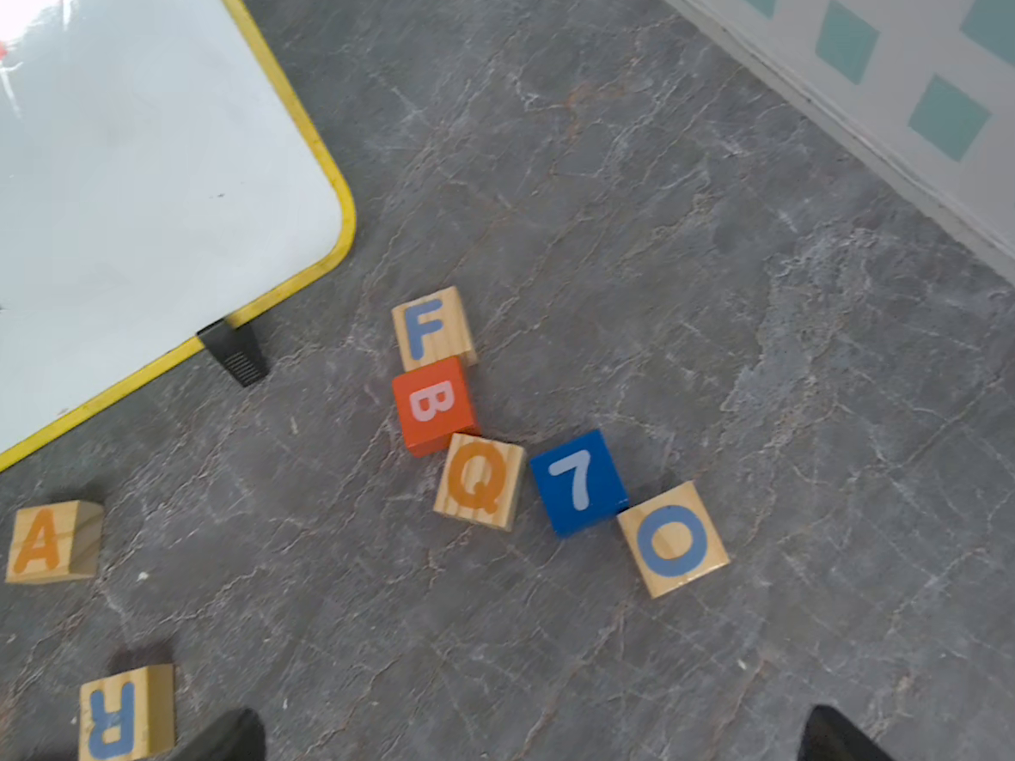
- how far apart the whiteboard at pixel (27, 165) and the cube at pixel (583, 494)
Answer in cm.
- 23.5 centimeters
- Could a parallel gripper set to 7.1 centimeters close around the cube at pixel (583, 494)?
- yes
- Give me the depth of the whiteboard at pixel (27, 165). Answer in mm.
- 213 millimeters
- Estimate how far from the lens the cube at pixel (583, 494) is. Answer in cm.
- 21.7 centimeters
